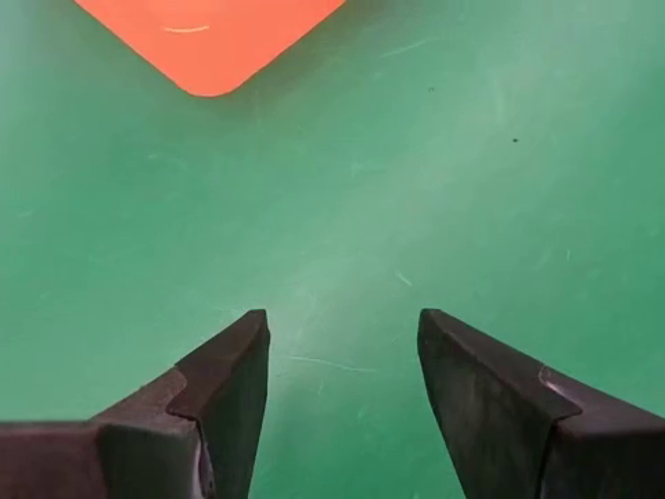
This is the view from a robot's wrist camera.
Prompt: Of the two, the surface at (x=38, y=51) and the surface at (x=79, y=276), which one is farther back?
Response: The surface at (x=38, y=51).

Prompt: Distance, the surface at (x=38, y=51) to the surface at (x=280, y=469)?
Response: Roughly 0.226 meters.

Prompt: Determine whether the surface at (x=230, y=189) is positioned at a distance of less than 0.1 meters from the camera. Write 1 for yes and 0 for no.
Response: 0

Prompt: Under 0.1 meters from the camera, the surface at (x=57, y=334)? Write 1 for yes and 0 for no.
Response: 0

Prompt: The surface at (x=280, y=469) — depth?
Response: Roughly 0.151 meters.

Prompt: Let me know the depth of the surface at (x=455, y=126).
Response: Roughly 0.213 meters.

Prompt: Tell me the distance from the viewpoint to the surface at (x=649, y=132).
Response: Roughly 0.219 meters.

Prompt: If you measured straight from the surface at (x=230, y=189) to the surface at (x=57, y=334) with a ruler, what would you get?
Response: Roughly 0.089 meters.

